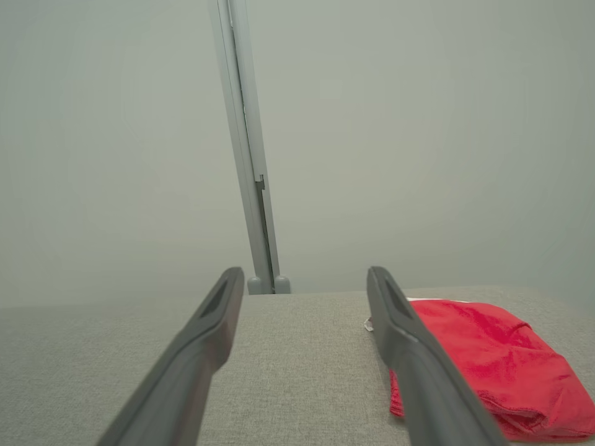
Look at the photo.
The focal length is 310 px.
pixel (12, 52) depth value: 0.665 m
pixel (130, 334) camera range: 0.384 m
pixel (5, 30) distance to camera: 0.652 m
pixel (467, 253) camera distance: 0.704 m
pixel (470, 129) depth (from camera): 0.628 m
